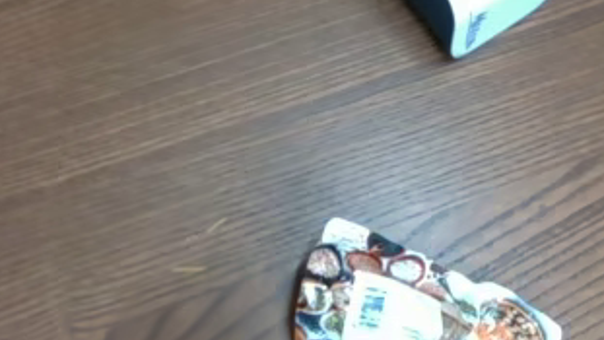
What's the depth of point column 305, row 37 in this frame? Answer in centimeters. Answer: Roughly 40.5 cm from the viewpoint.
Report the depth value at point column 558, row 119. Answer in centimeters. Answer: It's about 38.8 cm away.
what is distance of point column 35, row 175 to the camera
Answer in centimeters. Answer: Roughly 38.3 cm from the viewpoint.
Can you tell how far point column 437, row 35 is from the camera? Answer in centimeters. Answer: 40.4 cm or so.
